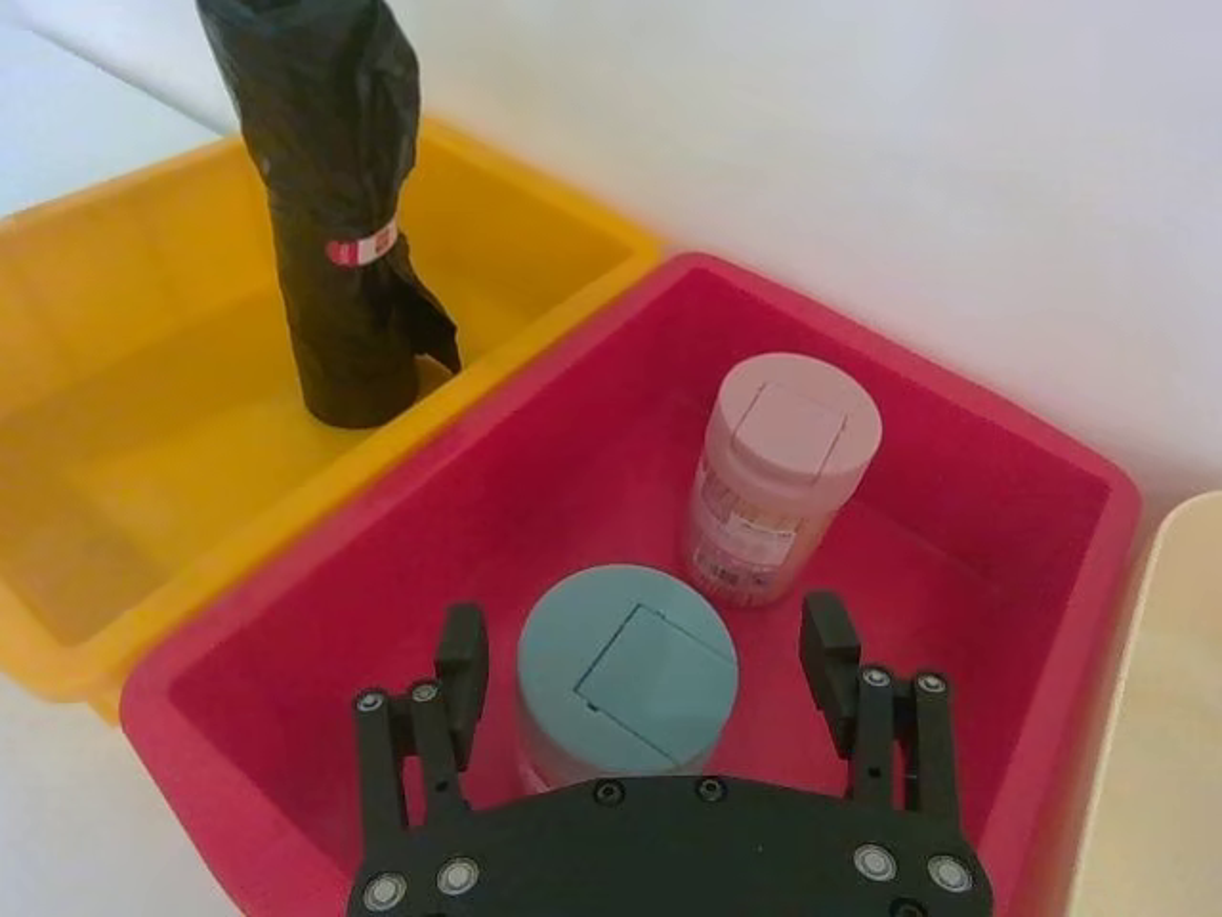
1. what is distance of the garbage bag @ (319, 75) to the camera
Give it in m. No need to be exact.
approx. 0.19 m
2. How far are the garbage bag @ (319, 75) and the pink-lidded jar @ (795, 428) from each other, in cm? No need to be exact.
approx. 16 cm
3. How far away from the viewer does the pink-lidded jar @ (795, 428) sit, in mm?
approx. 218 mm
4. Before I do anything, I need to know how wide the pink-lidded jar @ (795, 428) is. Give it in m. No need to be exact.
approx. 0.04 m
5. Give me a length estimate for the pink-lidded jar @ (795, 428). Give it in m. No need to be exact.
approx. 0.09 m
